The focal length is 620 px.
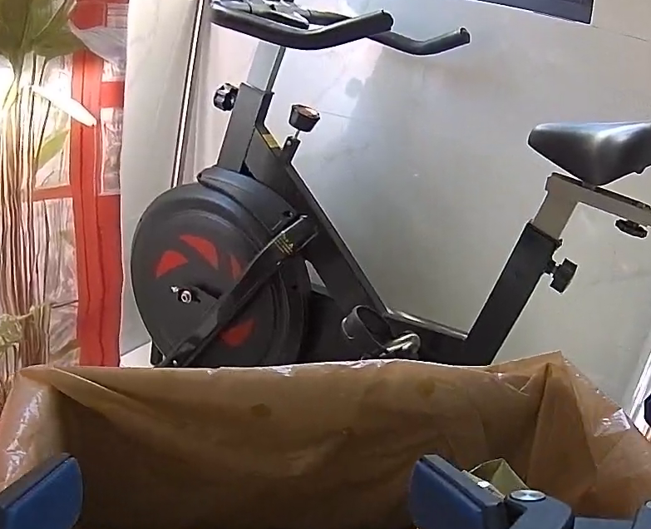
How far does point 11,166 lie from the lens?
31.13 inches

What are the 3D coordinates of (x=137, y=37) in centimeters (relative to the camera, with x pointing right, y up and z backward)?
(-41.1, 52.2, -130.2)

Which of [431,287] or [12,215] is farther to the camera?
[431,287]

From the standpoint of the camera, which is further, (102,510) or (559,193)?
(559,193)

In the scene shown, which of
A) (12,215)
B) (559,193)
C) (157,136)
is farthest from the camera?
(157,136)

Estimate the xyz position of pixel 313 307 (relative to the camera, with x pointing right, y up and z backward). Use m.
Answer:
(-0.023, -0.083, -1.208)

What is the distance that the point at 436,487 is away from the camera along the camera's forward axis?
4.92 inches

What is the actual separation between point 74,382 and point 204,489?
88mm

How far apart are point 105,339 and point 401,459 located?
0.844 m

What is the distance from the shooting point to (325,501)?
1.059 ft

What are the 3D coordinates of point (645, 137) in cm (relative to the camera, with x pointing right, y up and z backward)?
(43.1, 17.5, -74.4)

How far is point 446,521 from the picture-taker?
118 mm

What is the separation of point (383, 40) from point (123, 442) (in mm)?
1070

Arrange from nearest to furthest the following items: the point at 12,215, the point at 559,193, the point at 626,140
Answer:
the point at 626,140
the point at 12,215
the point at 559,193

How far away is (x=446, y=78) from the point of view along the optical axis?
1220 millimetres

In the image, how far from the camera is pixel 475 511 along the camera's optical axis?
0.353 ft

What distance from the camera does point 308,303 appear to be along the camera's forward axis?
3.949 feet

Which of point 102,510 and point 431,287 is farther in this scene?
point 431,287

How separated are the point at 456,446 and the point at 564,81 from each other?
0.962m

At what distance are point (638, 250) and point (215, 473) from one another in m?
1.050

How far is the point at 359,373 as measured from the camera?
0.319 metres

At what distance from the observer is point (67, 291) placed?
3.114 feet

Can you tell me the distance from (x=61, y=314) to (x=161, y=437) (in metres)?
0.746
